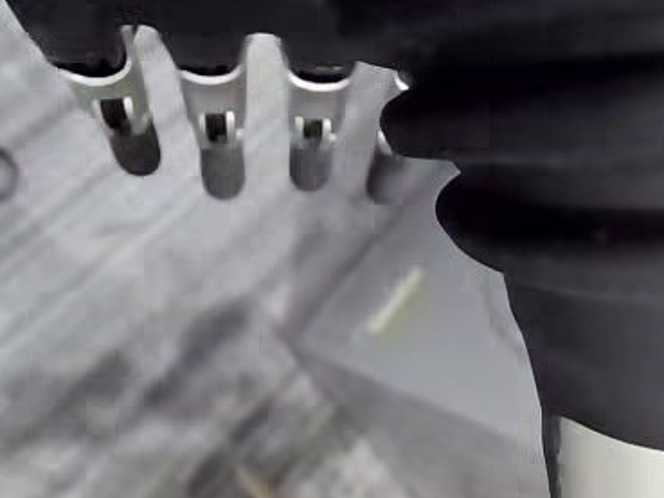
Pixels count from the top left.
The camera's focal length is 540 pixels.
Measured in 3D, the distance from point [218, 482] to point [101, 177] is 0.41 meters.
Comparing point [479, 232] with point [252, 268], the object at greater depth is point [252, 268].
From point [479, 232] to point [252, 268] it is 0.64 meters.
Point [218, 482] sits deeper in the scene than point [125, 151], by 0.53 meters.
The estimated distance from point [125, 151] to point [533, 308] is 0.12 meters.
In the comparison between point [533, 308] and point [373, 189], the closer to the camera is point [533, 308].
